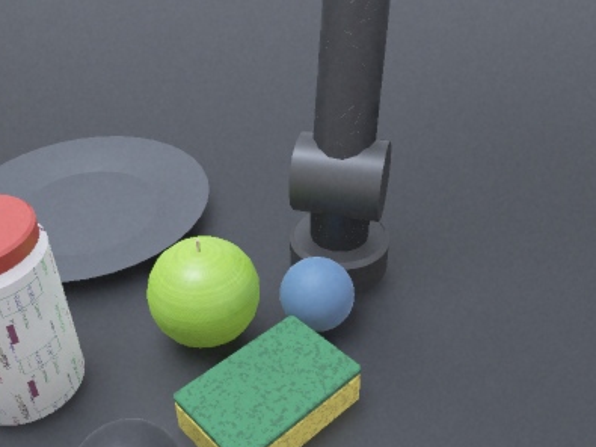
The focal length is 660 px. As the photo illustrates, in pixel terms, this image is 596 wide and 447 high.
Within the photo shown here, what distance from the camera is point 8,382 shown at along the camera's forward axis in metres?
0.414

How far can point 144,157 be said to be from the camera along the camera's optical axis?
2.310 ft

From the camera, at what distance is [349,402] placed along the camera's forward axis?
452 mm

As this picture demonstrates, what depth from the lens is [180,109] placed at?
0.819m

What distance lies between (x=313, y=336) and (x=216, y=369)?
0.072 m

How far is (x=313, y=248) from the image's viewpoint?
0.541 m

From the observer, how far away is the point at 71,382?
45.4 cm

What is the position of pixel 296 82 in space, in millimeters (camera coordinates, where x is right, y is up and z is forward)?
(-2, 188, 878)

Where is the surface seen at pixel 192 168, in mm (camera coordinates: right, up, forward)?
(-109, 57, 677)

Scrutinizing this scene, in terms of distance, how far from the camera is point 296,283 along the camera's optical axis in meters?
0.485

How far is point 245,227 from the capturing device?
623 millimetres

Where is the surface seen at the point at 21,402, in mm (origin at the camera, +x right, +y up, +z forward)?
(-181, -117, 428)

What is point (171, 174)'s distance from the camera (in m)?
0.678
